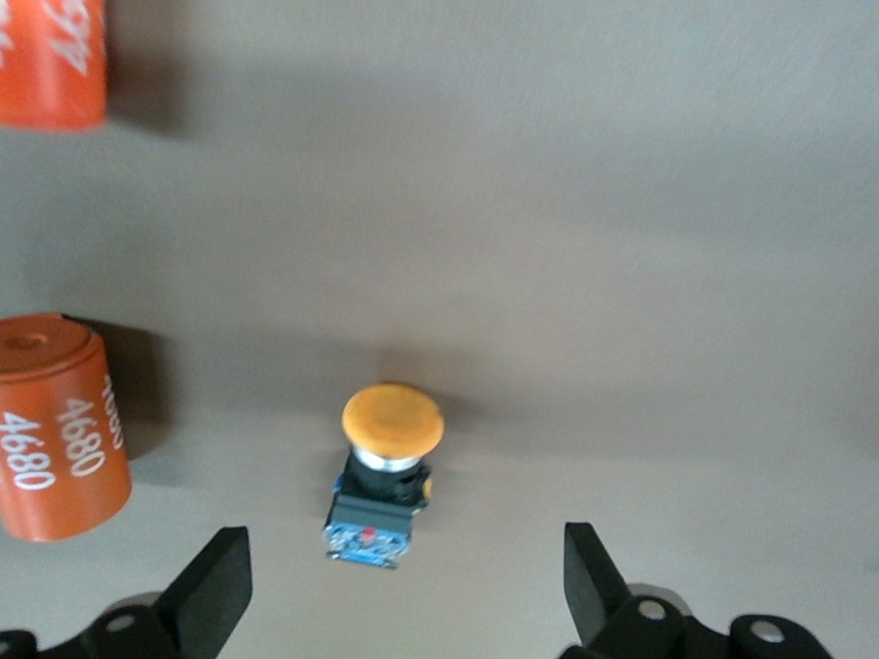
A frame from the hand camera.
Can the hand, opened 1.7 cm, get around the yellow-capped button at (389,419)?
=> no
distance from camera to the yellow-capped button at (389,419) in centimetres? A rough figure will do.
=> 20 cm
